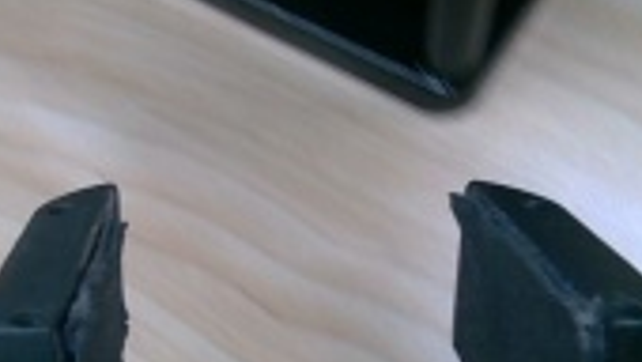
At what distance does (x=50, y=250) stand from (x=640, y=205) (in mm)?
190

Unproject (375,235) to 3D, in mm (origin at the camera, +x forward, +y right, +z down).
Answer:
(234, 15, 16)

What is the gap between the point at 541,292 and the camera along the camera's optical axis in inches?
3.21

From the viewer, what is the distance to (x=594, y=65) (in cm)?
25.6

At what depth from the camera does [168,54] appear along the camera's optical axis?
0.871 ft

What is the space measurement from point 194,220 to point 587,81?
12.3 centimetres

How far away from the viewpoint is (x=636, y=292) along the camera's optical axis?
0.077 metres

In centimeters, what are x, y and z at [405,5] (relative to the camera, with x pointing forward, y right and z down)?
(25.9, 2.5, -5.4)

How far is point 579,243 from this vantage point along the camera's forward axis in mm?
86

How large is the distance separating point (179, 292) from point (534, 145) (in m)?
0.110

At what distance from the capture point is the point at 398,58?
0.249 meters

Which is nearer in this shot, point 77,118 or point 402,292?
point 402,292

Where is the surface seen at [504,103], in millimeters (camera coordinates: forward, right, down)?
(251, 53, -23)

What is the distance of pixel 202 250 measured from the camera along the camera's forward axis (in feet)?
0.770

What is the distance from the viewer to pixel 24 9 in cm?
27.7

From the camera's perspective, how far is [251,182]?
243 mm

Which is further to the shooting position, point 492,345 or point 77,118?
point 77,118

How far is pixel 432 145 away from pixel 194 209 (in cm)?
7.2

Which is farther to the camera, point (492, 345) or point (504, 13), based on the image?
point (504, 13)

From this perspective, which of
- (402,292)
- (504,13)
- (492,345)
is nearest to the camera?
(492,345)

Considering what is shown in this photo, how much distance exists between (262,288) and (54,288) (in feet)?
0.509

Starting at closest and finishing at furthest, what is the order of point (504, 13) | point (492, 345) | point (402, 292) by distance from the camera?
point (492, 345) < point (402, 292) < point (504, 13)

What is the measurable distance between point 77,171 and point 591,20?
16.5 centimetres
